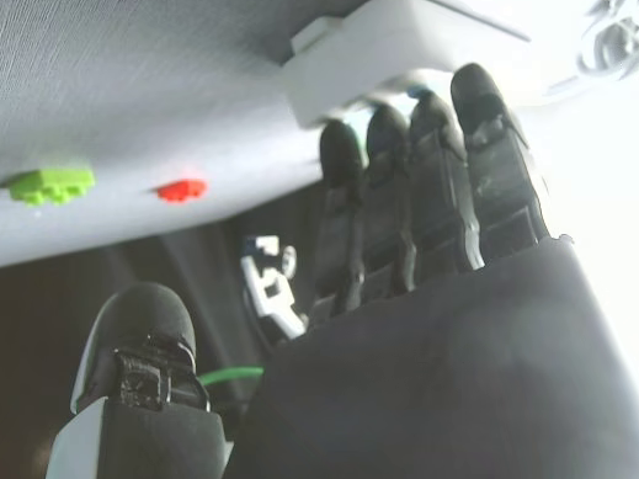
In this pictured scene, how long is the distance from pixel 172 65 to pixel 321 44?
5.8 cm

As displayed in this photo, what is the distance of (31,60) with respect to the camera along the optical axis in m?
0.135

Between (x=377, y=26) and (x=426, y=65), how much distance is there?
2.5 centimetres

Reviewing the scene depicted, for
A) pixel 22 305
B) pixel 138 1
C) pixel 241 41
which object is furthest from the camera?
pixel 22 305

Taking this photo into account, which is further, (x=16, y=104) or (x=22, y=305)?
(x=22, y=305)

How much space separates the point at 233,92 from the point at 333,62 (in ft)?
0.223

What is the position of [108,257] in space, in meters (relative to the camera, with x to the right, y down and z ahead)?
(-0.357, 0.031, 0.735)

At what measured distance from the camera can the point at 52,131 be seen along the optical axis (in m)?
0.193

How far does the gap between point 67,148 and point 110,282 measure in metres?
0.565

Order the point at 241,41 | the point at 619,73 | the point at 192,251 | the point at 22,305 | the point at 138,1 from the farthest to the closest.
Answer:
the point at 192,251 > the point at 22,305 > the point at 619,73 > the point at 241,41 > the point at 138,1

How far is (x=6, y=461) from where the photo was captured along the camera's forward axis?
0.587 metres

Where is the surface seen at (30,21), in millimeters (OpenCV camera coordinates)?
(-78, -59, 116)

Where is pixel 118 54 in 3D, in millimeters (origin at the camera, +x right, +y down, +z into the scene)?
(-68, -63, 145)

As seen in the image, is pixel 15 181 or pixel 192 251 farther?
pixel 192 251

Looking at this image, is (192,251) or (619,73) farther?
(192,251)

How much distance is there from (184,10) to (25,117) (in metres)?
0.089

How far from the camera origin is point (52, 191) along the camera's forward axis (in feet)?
0.853

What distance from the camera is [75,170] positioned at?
26.6 cm

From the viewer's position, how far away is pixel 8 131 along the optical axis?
7.17 inches

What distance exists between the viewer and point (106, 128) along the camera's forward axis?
20.8 cm

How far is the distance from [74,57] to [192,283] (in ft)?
2.375

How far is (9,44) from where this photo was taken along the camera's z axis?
4.85 inches

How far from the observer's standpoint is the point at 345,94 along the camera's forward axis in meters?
0.154
